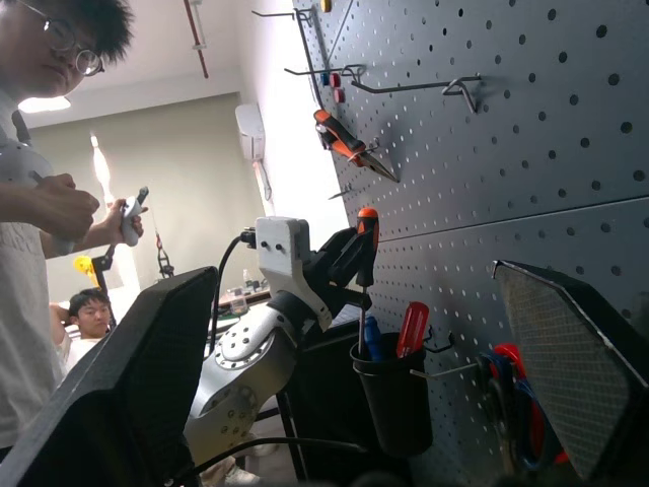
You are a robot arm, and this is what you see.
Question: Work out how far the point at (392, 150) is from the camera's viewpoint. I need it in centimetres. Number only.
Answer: 45.4

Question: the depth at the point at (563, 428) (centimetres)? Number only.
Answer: 7.9

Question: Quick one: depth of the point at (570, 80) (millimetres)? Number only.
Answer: 205

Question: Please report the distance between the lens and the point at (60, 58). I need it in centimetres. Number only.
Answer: 71.6

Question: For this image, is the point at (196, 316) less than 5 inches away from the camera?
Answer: yes

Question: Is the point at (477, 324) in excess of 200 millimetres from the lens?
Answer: yes

